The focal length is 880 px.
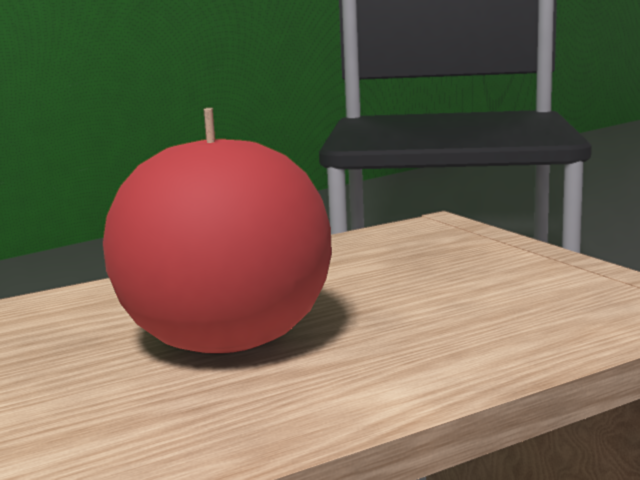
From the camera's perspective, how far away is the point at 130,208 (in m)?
0.254

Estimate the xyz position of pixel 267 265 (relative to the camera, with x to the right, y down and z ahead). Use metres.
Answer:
(-0.015, 0.007, 0.248)

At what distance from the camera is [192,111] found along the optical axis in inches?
112.53

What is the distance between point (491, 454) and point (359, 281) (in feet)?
0.430

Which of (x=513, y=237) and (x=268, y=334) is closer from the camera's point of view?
(x=268, y=334)

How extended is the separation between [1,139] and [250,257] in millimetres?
2432

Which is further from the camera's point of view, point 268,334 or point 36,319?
point 36,319

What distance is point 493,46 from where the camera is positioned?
5.651ft

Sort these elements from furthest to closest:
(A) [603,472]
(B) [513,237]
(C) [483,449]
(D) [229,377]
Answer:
(B) [513,237]
(A) [603,472]
(D) [229,377]
(C) [483,449]

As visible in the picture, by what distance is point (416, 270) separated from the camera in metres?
0.350

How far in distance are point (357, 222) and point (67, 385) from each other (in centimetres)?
158.9

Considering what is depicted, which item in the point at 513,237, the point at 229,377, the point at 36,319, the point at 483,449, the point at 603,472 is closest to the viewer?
the point at 483,449

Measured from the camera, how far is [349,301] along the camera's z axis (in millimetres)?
319

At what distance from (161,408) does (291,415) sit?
3.7 centimetres

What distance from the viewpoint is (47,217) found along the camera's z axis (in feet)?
8.594

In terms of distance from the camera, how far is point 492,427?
23.6 centimetres

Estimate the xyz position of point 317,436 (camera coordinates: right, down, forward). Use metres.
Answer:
(-0.001, 0.050, 0.223)

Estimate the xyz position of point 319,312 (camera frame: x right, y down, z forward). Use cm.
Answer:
(0.0, 2.6, 30.9)

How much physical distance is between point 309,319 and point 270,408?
67 millimetres

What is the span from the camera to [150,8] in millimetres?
2700

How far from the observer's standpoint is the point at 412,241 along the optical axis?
1.278 feet

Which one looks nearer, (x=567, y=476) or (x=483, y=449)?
(x=483, y=449)

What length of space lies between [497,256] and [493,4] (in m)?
1.441
